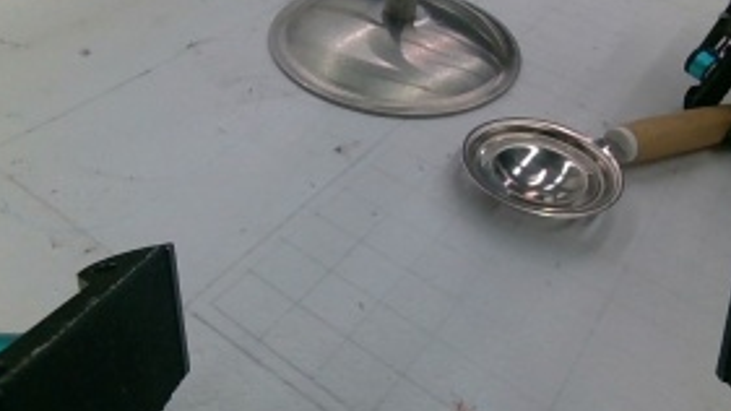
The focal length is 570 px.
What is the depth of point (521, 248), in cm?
23.8
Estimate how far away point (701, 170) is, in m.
0.286
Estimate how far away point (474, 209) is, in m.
0.250
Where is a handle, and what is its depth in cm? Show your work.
Pixel: (656, 139)
Opposite edges: (678, 112), (686, 152)
Apparent size = √((686 - 678)² + (152 - 112)²) = 41 px
Actual size ≈ 2.1 cm
Depth = focal length · actual size / apparent size = 570 · 2.1 / 41 = 29.2 cm
